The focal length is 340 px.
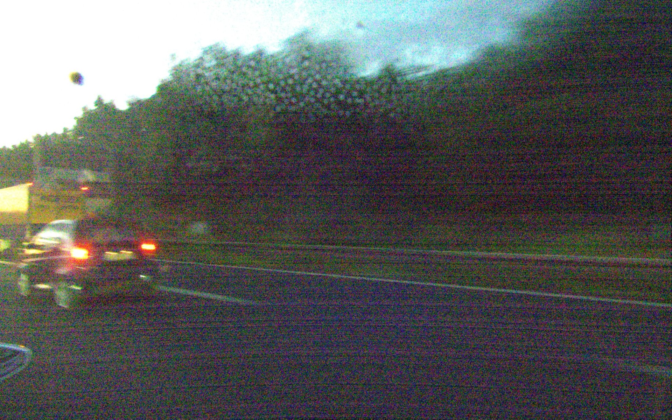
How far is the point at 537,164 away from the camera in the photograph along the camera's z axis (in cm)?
1262

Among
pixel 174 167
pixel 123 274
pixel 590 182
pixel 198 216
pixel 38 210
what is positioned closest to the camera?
pixel 123 274

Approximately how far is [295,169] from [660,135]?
51.7ft

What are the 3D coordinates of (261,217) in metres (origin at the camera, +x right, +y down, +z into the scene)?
(-3.87, 0.03, 17.78)

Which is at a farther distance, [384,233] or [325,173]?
[325,173]

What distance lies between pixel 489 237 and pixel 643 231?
4209mm

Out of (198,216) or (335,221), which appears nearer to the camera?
(335,221)

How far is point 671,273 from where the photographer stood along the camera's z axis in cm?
634

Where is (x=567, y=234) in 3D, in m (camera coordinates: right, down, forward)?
(7.26, 0.55, 10.78)

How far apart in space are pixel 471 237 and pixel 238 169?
1780cm

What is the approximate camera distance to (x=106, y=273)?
17.8 feet

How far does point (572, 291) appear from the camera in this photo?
23.3 feet

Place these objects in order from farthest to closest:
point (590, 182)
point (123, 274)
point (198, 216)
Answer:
point (198, 216) > point (590, 182) > point (123, 274)

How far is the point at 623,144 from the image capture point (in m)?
12.1

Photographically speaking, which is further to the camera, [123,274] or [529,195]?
[529,195]

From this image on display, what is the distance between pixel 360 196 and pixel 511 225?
6.16 m

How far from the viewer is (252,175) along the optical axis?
23.8m

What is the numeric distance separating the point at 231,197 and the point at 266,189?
290cm

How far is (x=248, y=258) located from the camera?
13.4 metres

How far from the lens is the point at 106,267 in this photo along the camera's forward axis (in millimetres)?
5429

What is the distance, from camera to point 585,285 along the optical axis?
7.69 metres

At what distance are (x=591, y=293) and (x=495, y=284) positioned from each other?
5.93ft

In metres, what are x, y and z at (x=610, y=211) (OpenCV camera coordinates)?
(9.04, -0.16, 11.33)
